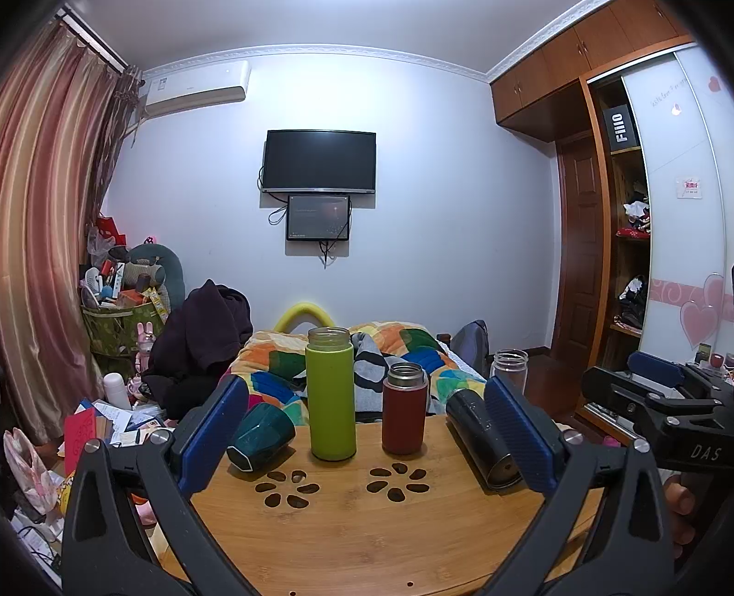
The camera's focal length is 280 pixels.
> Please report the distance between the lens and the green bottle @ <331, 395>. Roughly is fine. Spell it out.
Thirty-four centimetres.
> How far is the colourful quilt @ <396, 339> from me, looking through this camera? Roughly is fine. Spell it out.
One hundred nine centimetres.
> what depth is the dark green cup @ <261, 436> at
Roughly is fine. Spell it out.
Thirty-one centimetres.
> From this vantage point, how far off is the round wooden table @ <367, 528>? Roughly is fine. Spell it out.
Twenty-two centimetres.
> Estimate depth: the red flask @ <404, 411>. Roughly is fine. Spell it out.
Thirty-five centimetres.
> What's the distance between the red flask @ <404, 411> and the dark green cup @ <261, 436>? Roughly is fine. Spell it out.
Nineteen centimetres.
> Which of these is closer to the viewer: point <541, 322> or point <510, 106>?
Point <510, 106>.
